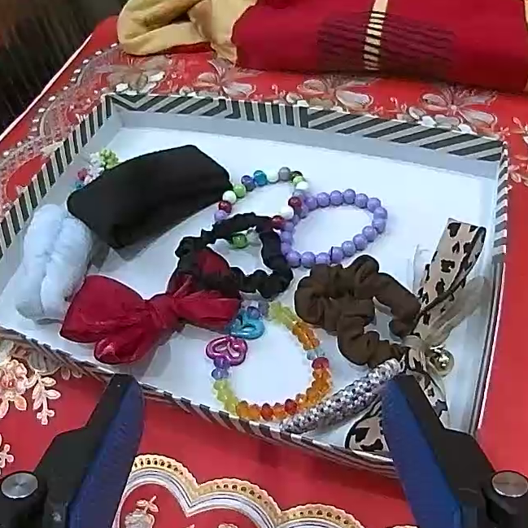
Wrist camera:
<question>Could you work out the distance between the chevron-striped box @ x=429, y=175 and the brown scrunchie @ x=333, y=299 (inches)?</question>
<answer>~5.2 in</answer>
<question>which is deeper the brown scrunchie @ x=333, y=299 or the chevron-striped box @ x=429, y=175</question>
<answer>the chevron-striped box</answer>
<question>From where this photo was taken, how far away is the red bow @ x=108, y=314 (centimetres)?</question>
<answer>~28.8 cm</answer>
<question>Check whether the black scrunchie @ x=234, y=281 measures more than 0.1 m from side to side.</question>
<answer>no</answer>
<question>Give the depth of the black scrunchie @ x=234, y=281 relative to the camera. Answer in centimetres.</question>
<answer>~29.1 cm</answer>
